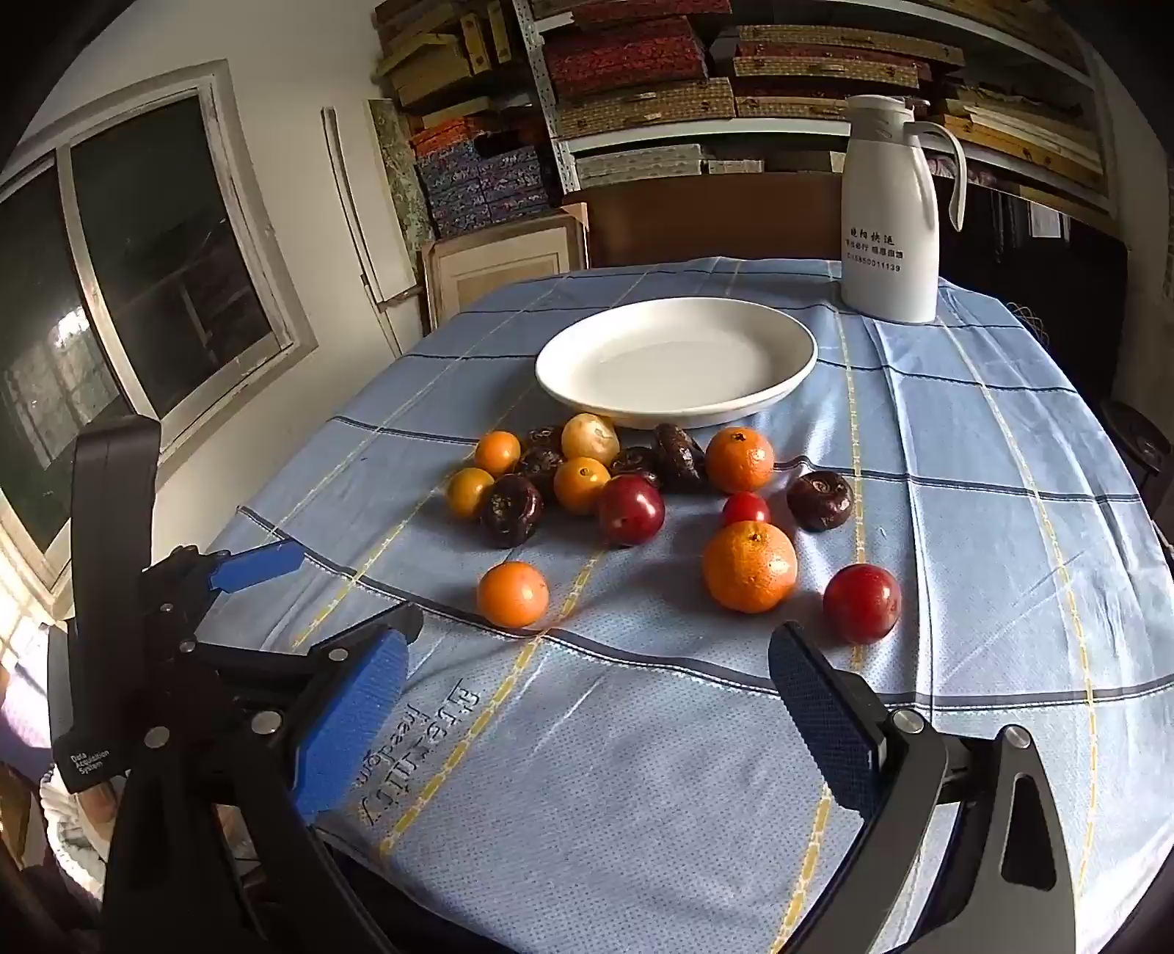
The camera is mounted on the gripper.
[request] Suppose the right side of the image were blacked out. Would the tall white thermos jug be hidden?
A) no
B) yes
[reply] B
[request] If the left and right halves of the photo were swapped, would the tall white thermos jug end up in the right half?
A) no
B) yes
[reply] A
